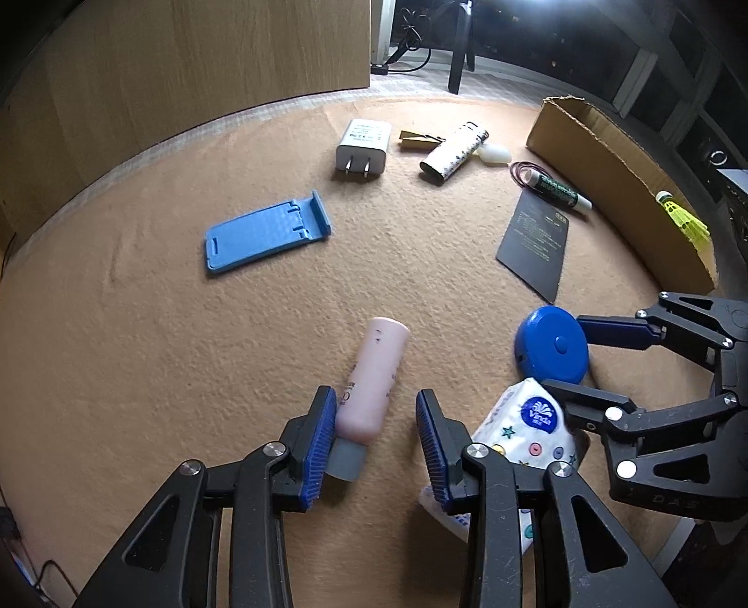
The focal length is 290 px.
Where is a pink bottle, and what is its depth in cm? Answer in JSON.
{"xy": [362, 408], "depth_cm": 10.9}
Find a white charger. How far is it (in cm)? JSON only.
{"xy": [362, 148], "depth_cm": 17.8}
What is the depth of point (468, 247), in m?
0.17
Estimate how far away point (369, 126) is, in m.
0.19
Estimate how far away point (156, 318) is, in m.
0.14
